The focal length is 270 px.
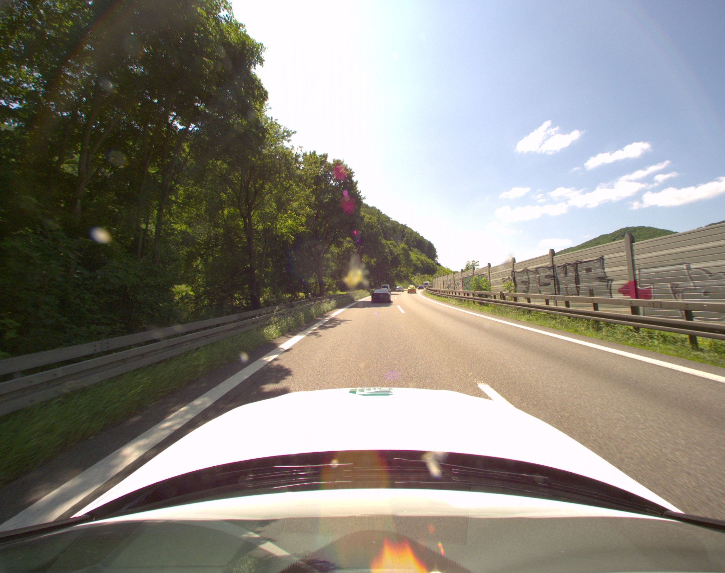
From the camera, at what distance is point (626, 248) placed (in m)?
9.55

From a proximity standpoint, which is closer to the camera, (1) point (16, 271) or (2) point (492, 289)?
(1) point (16, 271)

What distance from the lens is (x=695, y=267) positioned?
7.58m

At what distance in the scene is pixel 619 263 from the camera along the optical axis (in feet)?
32.6

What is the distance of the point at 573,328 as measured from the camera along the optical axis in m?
9.20

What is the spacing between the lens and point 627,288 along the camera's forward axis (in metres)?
9.65

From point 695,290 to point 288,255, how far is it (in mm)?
26532

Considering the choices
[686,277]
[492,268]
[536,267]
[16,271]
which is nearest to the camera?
[16,271]

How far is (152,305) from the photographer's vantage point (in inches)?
338

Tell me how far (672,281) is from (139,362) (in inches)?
518

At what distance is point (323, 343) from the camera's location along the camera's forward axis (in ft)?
24.0

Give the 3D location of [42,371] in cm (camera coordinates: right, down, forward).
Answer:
(-350, 93, 293)

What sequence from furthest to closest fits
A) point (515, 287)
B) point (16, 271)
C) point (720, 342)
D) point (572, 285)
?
point (515, 287), point (572, 285), point (720, 342), point (16, 271)

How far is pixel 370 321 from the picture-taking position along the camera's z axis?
39.4 ft

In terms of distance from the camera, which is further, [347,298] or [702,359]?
[347,298]

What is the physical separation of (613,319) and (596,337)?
77 centimetres

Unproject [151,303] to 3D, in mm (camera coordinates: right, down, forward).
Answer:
(-6739, 557, 8458)

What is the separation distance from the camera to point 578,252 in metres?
11.9

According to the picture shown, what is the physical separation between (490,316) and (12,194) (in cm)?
1715

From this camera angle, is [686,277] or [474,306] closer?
[686,277]

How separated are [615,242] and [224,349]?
1320cm

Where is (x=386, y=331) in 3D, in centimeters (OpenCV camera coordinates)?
(66, 158, 934)

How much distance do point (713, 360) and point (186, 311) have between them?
1330cm
